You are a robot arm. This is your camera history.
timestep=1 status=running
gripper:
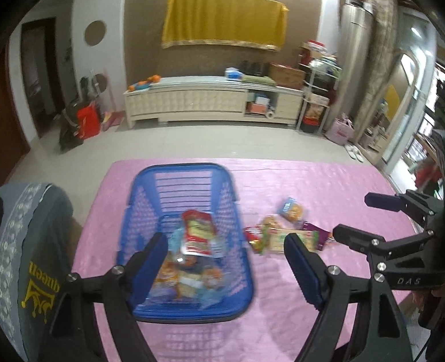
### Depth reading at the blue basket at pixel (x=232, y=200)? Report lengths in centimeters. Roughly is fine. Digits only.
28

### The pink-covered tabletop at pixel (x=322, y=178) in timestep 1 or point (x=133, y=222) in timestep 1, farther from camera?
pink-covered tabletop at pixel (x=322, y=178) in timestep 1

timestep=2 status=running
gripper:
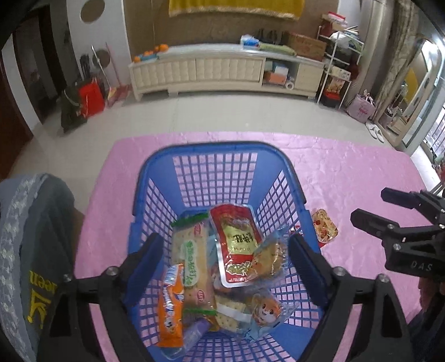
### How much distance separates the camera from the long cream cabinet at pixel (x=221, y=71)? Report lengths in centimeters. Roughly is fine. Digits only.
124

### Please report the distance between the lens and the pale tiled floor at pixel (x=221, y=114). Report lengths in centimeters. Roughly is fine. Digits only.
122

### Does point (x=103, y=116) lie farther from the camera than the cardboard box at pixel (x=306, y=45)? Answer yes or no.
yes

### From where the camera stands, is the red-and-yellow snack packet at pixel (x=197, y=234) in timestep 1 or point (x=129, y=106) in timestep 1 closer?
red-and-yellow snack packet at pixel (x=197, y=234) in timestep 1

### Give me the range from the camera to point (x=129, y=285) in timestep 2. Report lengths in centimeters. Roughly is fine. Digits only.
6

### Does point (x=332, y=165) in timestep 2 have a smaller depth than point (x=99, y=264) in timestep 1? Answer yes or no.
no

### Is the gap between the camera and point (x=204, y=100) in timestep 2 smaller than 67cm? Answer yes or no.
no

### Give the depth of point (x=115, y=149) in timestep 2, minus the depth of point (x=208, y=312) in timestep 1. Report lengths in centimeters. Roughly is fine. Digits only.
23

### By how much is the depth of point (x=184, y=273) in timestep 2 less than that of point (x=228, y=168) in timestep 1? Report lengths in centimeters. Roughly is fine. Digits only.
33

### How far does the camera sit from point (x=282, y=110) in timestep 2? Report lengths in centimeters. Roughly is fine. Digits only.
130

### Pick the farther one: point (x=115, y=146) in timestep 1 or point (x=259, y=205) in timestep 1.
point (x=115, y=146) in timestep 1

